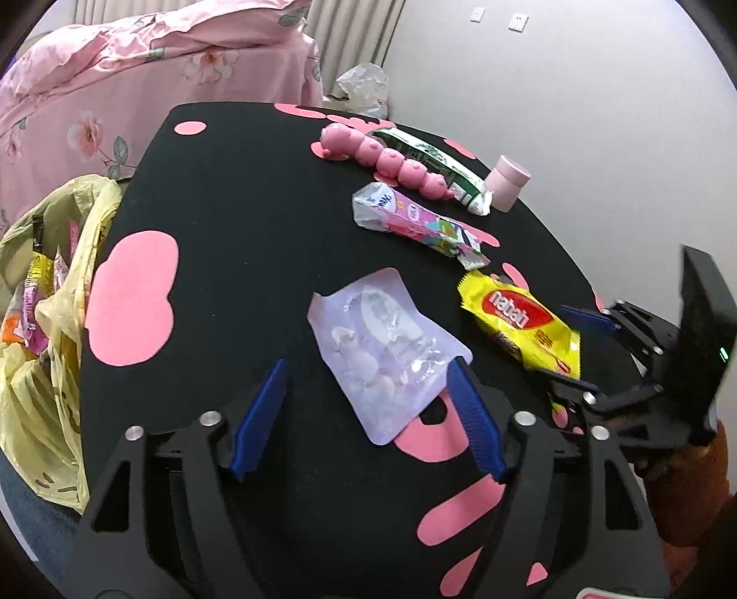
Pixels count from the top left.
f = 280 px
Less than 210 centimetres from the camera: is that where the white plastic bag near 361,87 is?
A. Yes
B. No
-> A. Yes
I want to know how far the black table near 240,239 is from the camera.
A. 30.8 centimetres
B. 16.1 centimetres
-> B. 16.1 centimetres
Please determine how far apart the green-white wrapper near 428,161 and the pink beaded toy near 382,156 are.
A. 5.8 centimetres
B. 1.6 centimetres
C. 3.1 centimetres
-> A. 5.8 centimetres
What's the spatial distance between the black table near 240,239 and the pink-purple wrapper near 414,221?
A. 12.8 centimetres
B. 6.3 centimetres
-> A. 12.8 centimetres
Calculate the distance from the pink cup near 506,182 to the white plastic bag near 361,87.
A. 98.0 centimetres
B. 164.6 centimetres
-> B. 164.6 centimetres
